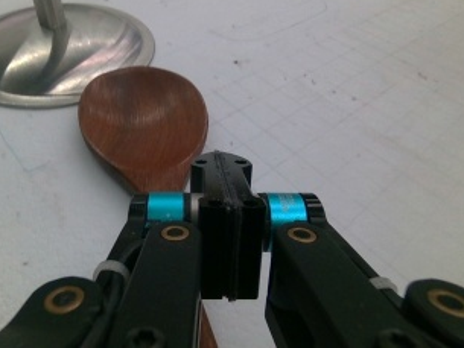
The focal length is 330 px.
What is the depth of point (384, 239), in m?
0.159
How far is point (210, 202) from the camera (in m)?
0.075
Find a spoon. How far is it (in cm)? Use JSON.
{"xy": [142, 108], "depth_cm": 19.6}
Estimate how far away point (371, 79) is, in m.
0.249
